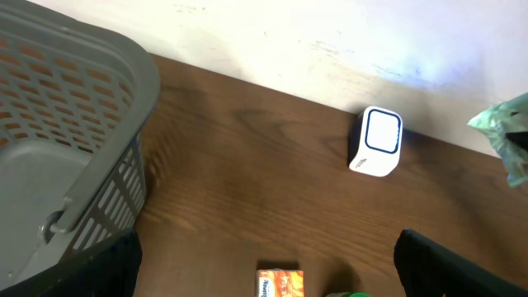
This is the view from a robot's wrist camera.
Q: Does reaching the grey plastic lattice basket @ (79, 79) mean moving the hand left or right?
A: Left
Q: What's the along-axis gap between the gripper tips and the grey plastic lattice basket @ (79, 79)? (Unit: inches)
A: 9.1 in
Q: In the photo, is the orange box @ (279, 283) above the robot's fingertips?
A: No
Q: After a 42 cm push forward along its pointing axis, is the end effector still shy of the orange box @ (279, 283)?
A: No
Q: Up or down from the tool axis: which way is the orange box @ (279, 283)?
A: Down
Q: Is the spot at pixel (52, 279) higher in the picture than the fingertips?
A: No
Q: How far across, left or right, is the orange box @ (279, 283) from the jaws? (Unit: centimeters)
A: Right: 2.0 cm
